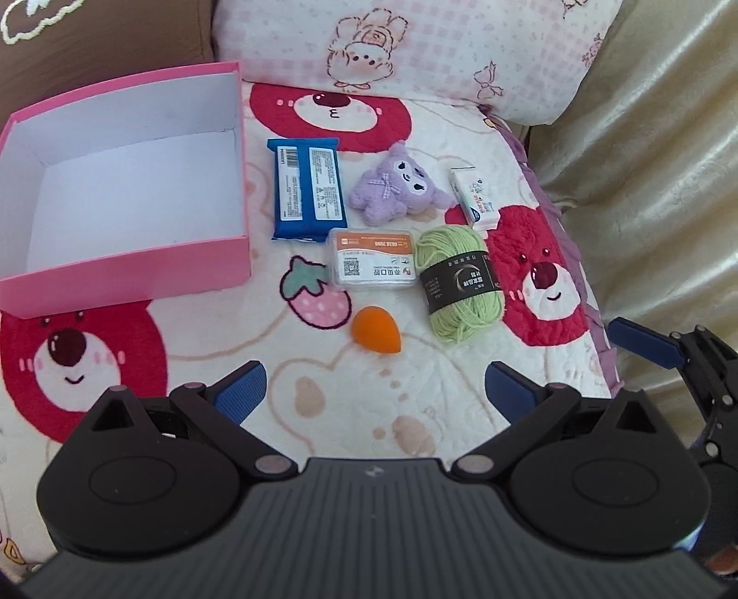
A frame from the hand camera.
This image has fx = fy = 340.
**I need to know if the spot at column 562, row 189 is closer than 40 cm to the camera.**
No

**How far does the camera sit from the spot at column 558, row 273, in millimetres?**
426 mm

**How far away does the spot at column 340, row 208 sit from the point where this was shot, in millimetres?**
362 mm

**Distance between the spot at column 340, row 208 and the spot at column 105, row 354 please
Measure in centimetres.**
28.7 cm

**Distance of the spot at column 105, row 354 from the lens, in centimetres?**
24.8 cm

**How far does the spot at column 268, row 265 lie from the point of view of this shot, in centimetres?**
32.9 cm

